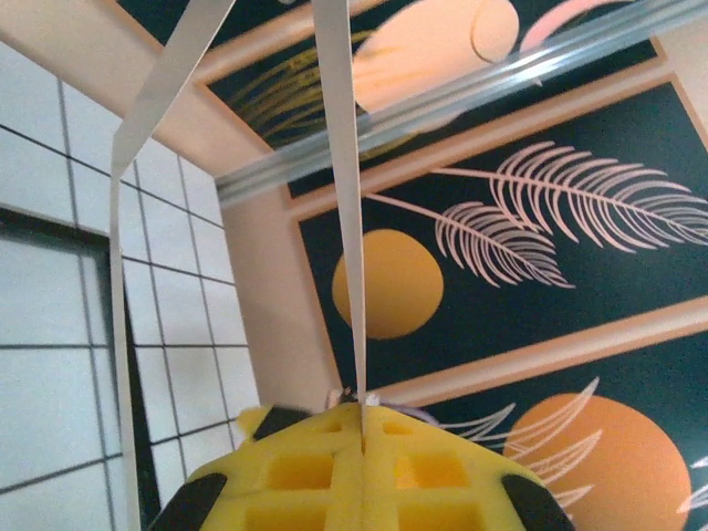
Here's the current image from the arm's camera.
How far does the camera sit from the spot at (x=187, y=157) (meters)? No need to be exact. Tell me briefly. The range from the camera to the spot at (x=187, y=157) is 0.69 meters.
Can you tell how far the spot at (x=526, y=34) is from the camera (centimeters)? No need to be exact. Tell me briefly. Looking through the camera, the spot at (x=526, y=34) is about 63 centimeters away.
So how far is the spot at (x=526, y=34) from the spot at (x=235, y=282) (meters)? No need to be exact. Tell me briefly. The estimated distance from the spot at (x=235, y=282) to the spot at (x=526, y=34) is 0.58 meters.
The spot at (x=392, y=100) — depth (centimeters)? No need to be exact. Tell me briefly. The spot at (x=392, y=100) is at a depth of 70 centimeters.
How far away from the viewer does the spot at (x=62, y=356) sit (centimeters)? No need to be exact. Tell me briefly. The z-distance from the camera to the spot at (x=62, y=356) is 37 centimeters.
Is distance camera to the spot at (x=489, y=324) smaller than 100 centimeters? Yes.
